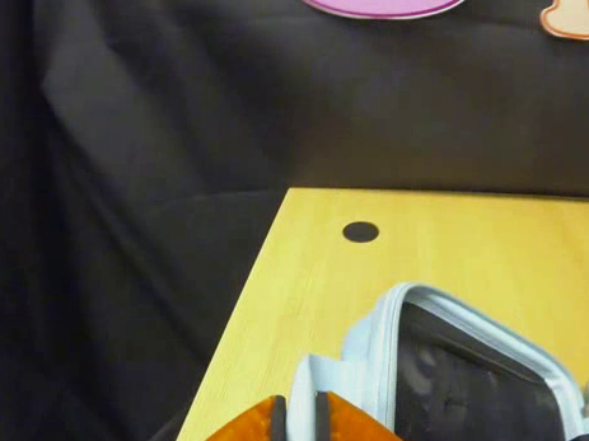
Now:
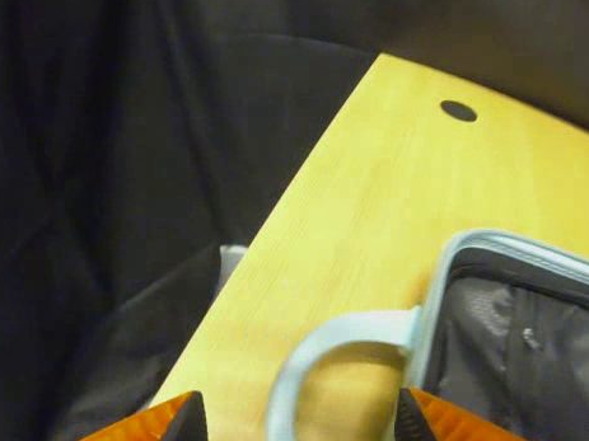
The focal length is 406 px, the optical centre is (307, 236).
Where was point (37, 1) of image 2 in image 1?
out of view
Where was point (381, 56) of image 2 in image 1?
[289, 192]
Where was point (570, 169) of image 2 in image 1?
[479, 248]
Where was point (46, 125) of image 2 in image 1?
[30, 319]
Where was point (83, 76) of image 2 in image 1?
[47, 272]
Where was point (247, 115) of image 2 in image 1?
[197, 268]
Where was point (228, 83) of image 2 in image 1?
[171, 246]
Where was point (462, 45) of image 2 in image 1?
[351, 160]
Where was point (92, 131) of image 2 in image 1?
[70, 314]
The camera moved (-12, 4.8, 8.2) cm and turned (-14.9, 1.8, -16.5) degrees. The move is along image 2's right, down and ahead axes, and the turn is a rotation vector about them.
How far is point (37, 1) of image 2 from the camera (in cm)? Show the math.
Match in image 1: out of view, so can't triangulate
Depth ≈ 32.9 cm
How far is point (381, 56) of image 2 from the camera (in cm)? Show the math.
Match in image 1: (289, 192)
Lens distortion: too large to triangulate
Depth ≈ 57.6 cm
